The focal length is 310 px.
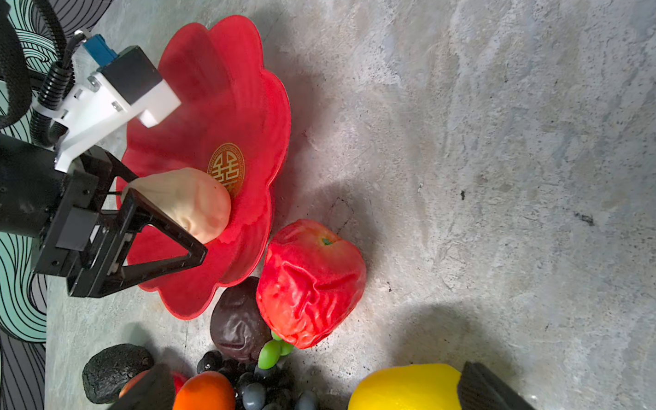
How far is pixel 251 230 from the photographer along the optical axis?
28.8cm

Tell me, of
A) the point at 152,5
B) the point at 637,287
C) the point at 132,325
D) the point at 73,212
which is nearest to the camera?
the point at 637,287

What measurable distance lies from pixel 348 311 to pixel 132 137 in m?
0.305

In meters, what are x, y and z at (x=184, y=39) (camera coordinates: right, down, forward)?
(-0.141, -0.153, 0.299)

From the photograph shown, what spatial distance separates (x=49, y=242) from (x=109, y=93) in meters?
0.097

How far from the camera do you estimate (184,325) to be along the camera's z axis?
1.122 feet

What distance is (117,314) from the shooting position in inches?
16.75

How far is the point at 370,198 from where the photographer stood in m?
0.231

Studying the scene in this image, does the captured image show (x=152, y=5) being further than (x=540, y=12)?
Yes

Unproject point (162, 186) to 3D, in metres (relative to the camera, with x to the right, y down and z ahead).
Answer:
(-0.146, -0.015, 0.268)

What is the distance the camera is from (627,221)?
157mm

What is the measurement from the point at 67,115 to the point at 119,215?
8.0 cm

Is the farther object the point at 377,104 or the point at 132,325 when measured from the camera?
the point at 132,325

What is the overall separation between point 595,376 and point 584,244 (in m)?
0.060

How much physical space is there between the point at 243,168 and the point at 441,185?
7.37 inches

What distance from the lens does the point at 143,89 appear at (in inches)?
8.44

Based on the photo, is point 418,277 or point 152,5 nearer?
point 418,277

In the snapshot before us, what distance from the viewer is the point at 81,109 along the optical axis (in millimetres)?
204

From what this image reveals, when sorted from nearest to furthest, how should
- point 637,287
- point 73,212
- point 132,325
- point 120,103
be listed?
point 637,287
point 73,212
point 120,103
point 132,325

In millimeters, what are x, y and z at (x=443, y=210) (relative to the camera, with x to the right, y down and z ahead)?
(74, 3, 203)

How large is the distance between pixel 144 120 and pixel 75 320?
46.0 cm

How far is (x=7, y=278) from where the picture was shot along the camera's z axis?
0.577m

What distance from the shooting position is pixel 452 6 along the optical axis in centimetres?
21.1
